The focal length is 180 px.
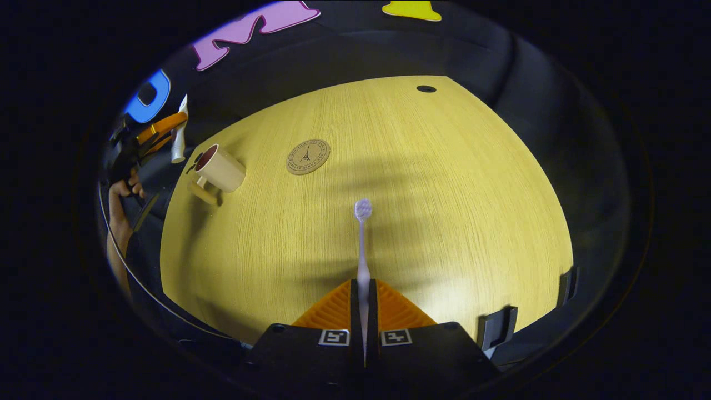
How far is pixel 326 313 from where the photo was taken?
9.0 centimetres

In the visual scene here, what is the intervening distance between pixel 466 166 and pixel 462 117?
0.167 m

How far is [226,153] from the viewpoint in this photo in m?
0.278

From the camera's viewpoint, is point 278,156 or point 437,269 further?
point 278,156

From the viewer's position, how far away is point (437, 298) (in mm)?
171

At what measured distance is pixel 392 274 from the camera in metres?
0.198

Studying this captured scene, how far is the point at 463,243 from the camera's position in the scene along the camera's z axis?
194mm

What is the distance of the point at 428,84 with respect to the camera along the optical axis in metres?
0.380

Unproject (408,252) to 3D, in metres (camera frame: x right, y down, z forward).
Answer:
(0.064, 0.067, 0.206)

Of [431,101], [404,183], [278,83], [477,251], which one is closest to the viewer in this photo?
[477,251]

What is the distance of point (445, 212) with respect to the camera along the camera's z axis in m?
0.218

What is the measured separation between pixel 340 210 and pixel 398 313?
0.185m

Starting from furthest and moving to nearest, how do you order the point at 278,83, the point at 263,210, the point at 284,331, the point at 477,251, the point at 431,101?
1. the point at 278,83
2. the point at 431,101
3. the point at 263,210
4. the point at 477,251
5. the point at 284,331

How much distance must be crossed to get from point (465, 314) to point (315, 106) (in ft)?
1.933

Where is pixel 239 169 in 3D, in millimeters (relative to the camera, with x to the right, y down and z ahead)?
(-257, -89, 323)

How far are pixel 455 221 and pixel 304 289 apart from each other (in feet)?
0.749

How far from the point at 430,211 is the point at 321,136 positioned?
0.268 metres

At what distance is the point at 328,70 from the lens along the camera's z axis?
1.248 feet

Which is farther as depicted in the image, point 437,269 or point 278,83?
point 278,83

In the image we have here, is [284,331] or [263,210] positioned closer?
[284,331]

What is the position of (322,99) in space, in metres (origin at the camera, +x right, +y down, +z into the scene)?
(-0.099, -0.346, 0.427)

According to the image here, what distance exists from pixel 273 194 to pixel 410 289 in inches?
10.96

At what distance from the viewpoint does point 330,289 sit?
20.5cm
